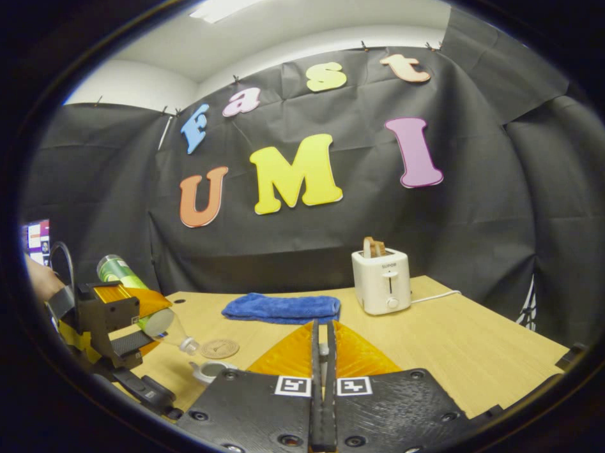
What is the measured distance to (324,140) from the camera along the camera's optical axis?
0.747m

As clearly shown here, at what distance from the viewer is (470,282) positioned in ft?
1.683

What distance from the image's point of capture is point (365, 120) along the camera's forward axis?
27.33 inches

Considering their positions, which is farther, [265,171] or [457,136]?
[265,171]

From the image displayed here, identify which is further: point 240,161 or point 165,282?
point 165,282

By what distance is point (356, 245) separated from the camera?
678 mm

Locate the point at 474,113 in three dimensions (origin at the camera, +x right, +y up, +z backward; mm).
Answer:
(648, 520, -458)

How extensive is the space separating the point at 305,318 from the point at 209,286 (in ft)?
1.969

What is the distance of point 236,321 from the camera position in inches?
20.43

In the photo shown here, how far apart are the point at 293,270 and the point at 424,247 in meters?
0.484

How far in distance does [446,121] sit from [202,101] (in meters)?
1.473

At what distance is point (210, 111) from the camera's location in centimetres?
101.2

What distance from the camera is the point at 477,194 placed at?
497 mm

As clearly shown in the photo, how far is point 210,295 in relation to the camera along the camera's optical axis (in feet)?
2.632

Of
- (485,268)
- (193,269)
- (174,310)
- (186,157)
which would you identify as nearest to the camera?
(485,268)

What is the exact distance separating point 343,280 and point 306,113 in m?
0.822

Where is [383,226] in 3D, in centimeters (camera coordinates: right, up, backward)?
(27.2, 0.0, -65.1)

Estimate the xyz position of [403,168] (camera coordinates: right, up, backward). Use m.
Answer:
(0.338, 0.231, -0.613)

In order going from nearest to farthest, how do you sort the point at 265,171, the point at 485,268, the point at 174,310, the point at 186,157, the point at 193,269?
the point at 485,268, the point at 174,310, the point at 265,171, the point at 193,269, the point at 186,157

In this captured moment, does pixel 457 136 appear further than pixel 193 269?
No

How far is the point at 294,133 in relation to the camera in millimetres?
803

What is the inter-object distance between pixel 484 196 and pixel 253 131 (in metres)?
1.023

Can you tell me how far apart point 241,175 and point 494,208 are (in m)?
1.019
